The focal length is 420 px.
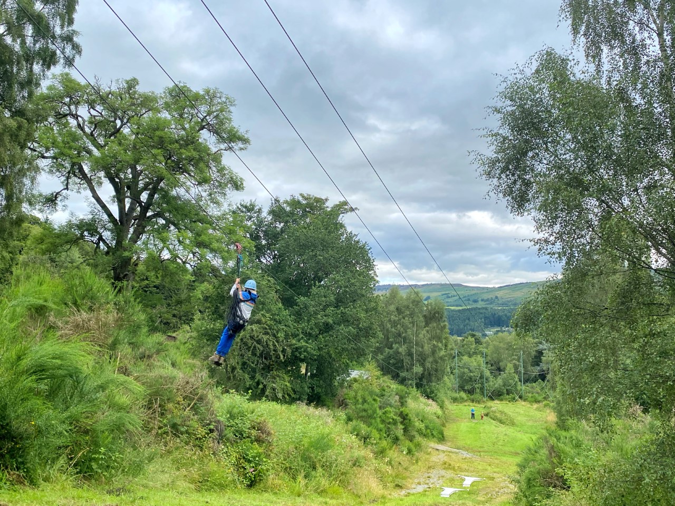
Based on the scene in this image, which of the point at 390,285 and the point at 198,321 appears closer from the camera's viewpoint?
the point at 198,321

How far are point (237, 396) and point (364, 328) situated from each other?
15.9 metres

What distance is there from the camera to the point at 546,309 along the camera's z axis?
35.5 ft

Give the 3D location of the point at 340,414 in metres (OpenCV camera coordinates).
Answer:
(0.20, 9.45, 24.83)

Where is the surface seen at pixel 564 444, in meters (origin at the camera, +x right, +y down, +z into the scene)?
(7.44, 6.27, 13.93)

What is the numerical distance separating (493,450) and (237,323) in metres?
31.1

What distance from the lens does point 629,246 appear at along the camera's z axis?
886 cm

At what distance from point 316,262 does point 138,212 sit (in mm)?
12778

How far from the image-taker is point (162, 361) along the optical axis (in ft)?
41.2

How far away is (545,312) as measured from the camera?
1077 centimetres

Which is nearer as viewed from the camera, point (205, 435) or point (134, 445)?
point (134, 445)

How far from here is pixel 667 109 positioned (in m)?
9.44

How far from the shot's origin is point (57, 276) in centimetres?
1244

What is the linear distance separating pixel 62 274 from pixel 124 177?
12.2 m

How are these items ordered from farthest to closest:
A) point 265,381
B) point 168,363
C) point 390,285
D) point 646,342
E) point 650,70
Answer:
1. point 390,285
2. point 265,381
3. point 168,363
4. point 650,70
5. point 646,342

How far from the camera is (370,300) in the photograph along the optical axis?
105ft

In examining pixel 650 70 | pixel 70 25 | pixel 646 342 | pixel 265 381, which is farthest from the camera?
pixel 265 381

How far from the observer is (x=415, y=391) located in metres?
41.4

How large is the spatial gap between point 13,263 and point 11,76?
1469 centimetres

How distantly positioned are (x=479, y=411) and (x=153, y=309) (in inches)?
1777

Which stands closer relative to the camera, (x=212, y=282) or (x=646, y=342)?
(x=646, y=342)

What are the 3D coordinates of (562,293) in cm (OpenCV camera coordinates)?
(563, 101, 1064)

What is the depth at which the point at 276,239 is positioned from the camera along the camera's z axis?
123 ft
